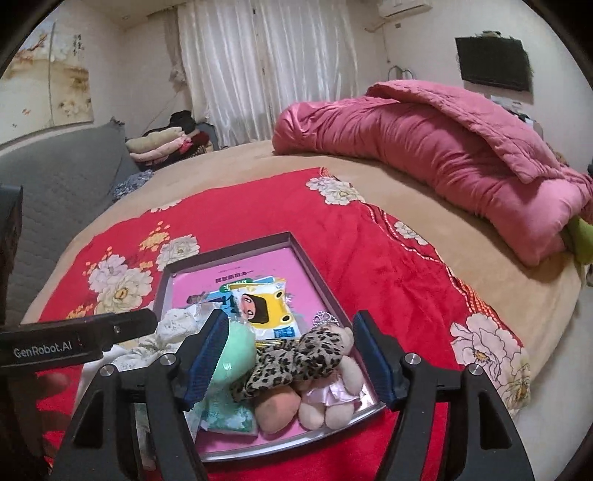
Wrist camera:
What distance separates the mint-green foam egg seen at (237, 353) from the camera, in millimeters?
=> 156 mm
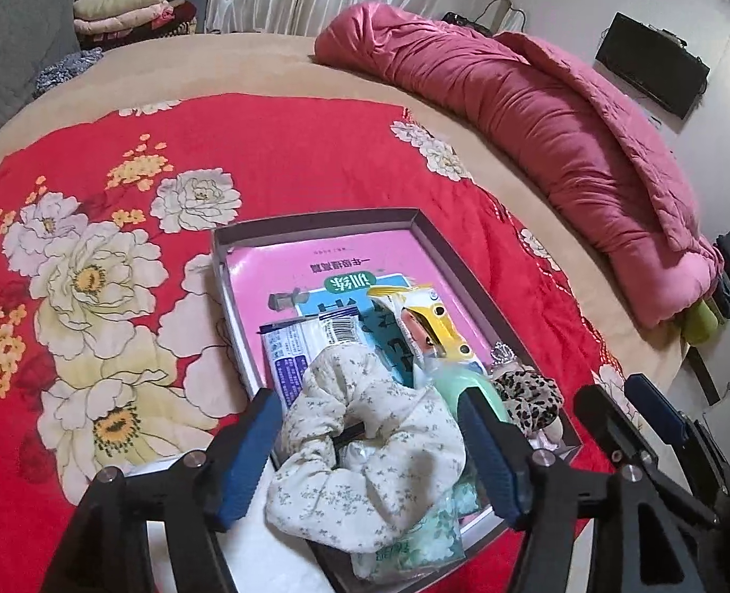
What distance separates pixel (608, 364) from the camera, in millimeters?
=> 331 mm
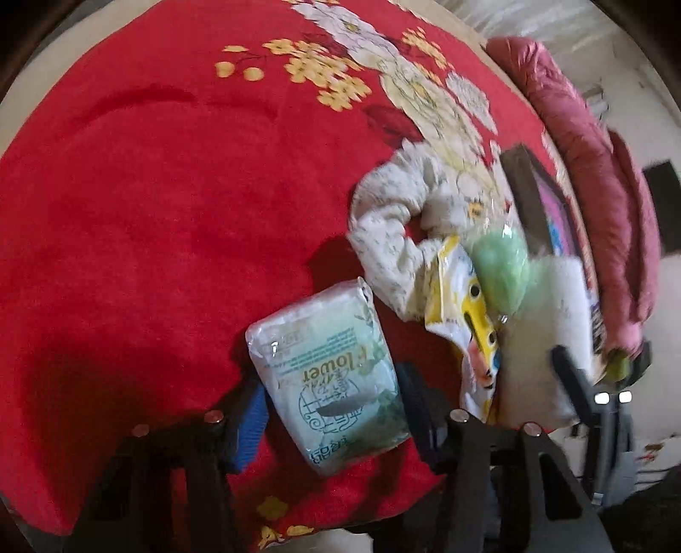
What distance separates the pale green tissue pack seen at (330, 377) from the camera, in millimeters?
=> 97 mm
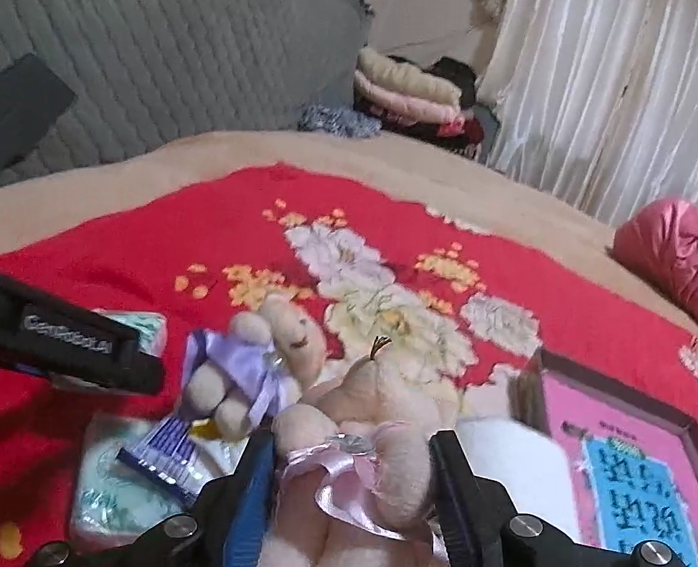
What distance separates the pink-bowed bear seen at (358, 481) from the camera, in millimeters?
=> 105 mm
